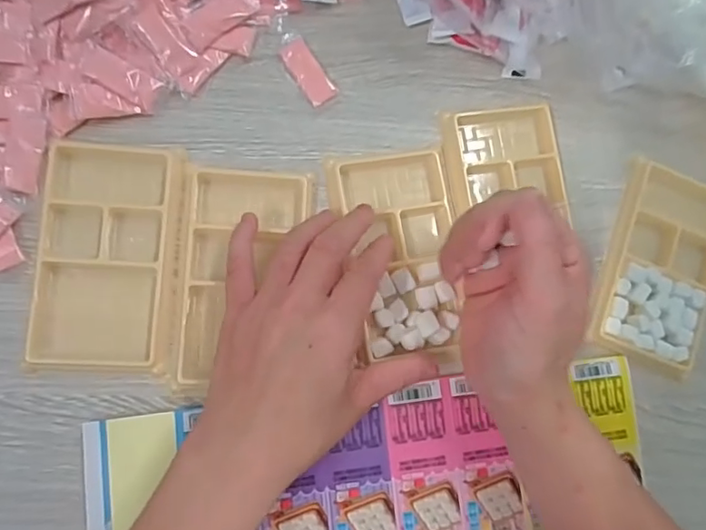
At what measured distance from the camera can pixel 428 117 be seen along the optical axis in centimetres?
37.8

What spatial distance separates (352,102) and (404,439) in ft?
0.717

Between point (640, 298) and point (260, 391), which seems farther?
point (640, 298)

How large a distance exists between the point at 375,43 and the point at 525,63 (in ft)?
0.344

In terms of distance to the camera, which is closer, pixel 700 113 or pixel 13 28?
pixel 13 28

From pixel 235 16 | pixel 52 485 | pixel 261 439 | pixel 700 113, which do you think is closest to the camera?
pixel 261 439

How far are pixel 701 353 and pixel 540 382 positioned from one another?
0.182 meters

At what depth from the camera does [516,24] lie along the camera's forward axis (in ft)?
1.242

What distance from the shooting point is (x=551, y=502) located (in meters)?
0.296

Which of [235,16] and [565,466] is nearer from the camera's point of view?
[565,466]

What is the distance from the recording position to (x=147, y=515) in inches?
10.28

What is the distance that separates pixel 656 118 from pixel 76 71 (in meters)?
0.394

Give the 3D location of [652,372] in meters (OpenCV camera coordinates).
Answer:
(0.198, 0.071, 0.373)

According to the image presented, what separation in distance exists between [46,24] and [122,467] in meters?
0.262

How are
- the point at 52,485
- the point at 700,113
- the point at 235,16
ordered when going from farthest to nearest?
the point at 700,113
the point at 235,16
the point at 52,485

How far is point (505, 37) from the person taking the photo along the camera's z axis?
38.3 centimetres

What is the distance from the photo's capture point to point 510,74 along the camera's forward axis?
390 millimetres

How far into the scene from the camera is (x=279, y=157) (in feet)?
1.184

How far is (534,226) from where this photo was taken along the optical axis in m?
0.256

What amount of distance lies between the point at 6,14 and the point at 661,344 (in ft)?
1.483

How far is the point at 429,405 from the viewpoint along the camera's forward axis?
0.346 metres

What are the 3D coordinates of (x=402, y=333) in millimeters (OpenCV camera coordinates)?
(30, 41, 336)

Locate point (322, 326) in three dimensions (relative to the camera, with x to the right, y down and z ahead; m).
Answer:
(-0.015, 0.029, 0.270)
